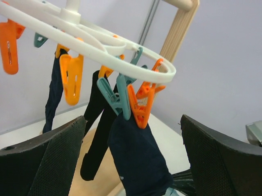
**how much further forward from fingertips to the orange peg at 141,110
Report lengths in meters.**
0.028 meters.

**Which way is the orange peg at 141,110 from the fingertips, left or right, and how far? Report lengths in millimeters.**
11 millimeters to the right.

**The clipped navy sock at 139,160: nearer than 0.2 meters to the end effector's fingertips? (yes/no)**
Yes.

